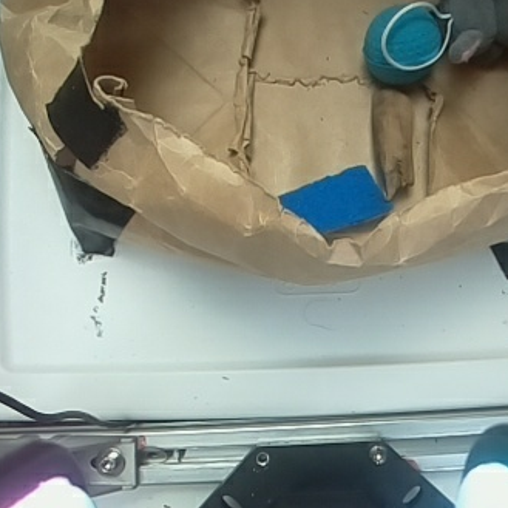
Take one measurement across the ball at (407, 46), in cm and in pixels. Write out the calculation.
Actual span ≈ 4.0 cm
Opposite edges: (407, 5), (407, 87)
Span in pixels = 87 - 5 = 82 px
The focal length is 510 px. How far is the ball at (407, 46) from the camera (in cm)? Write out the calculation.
Distance from the camera = focal length * actual span / span in pixels = 510 * 4.0 / 82 = 24.9 cm
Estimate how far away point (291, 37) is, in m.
0.288
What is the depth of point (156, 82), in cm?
28.5
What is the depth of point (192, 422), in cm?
28.4
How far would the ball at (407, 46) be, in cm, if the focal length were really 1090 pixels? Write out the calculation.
Distance from the camera = focal length * actual span / span in pixels = 1090 * 4.0 / 82 = 53.2 cm
